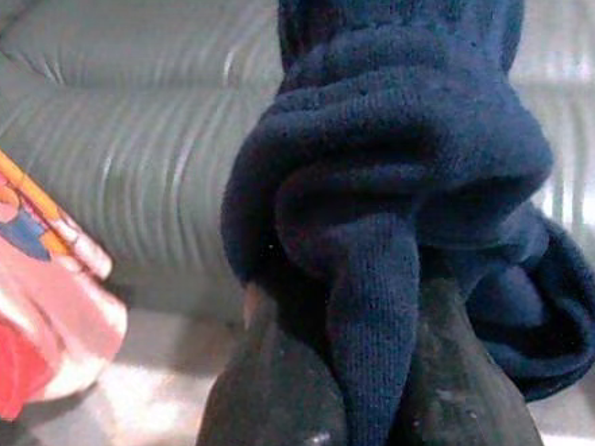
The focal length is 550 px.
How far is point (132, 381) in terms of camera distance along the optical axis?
91.2 cm

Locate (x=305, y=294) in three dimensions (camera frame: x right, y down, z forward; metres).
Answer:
(0.001, 0.010, 0.074)

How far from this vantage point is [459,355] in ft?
0.206

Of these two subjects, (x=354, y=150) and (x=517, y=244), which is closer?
(x=354, y=150)

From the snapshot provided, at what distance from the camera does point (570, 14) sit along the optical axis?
2.023 ft

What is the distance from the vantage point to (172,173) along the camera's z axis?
57.9 cm

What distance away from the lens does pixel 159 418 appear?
0.868m

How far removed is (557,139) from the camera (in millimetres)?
499

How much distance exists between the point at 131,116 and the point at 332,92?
23.88 inches

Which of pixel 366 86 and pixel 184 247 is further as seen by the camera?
pixel 184 247

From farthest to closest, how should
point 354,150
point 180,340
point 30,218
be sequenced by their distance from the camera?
point 180,340, point 30,218, point 354,150

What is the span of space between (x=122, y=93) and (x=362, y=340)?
0.685m

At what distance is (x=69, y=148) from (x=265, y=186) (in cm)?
60.4

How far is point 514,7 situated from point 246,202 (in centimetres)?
5.7

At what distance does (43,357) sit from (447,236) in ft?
2.078

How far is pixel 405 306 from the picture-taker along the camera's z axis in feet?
0.206

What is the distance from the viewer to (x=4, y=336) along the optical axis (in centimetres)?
56.3

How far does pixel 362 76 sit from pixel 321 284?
29 millimetres

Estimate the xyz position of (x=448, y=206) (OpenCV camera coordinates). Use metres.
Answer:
(0.021, -0.002, 0.074)

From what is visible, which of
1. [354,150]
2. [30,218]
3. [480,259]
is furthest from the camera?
[30,218]

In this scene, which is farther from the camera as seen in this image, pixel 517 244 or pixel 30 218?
pixel 30 218

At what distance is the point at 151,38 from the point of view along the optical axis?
0.745 meters

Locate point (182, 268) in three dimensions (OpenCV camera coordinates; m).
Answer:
(-0.128, 0.051, 0.608)
